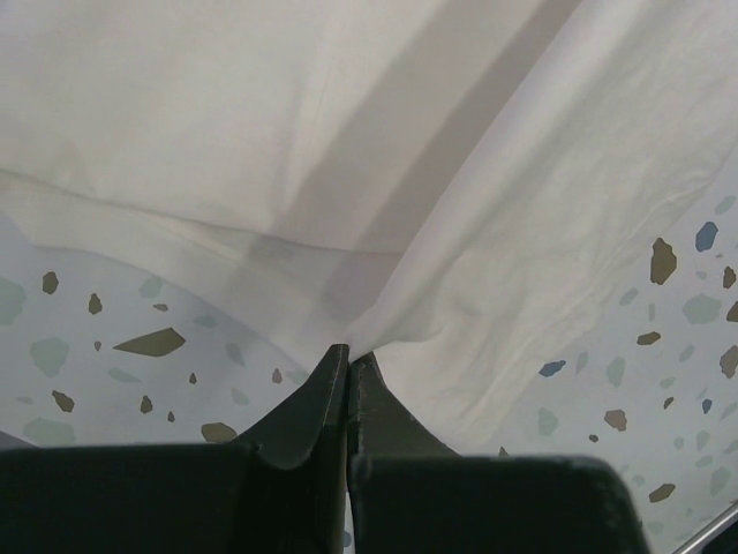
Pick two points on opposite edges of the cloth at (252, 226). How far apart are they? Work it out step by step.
True span ≈ 30.2 cm
Edge pixels: (20, 226), (667, 226)
Span in the image = 667 − 20 = 647 px
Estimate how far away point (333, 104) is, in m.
0.187
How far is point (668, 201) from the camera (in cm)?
22.1
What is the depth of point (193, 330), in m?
0.216
